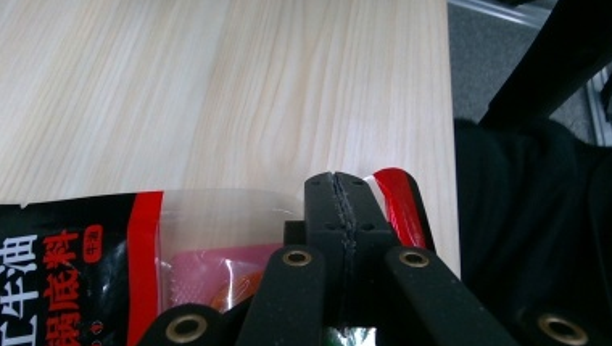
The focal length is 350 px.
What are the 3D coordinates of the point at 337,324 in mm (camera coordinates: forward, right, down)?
(77, 7, 34)

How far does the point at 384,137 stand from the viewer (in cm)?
14.4

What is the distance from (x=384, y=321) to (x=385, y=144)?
8.4 cm

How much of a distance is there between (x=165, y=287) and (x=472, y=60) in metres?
1.143

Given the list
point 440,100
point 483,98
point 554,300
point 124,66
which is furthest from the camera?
point 483,98

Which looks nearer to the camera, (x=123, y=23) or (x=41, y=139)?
(x=41, y=139)

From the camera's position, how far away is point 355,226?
77mm

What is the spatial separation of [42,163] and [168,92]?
0.161 ft

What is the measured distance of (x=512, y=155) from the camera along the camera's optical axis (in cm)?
22.8

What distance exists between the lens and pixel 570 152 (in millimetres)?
227

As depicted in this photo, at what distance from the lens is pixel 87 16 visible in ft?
0.465

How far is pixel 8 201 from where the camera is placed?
0.364ft

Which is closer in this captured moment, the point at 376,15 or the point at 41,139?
the point at 41,139

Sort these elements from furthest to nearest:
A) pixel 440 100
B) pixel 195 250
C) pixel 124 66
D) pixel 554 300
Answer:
pixel 554 300, pixel 440 100, pixel 124 66, pixel 195 250

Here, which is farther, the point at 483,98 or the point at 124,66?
the point at 483,98

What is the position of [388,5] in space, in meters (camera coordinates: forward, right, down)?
(0.172, 0.040, -0.082)

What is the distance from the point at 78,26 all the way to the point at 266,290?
14.0 cm

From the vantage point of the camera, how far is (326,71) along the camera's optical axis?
15.1 cm

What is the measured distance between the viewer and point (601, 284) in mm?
174

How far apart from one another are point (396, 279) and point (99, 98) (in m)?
0.124

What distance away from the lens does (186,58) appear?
5.59 inches

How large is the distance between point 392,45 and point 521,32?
47.78 inches

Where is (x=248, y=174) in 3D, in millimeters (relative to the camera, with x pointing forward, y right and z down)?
(128, -21, 1)
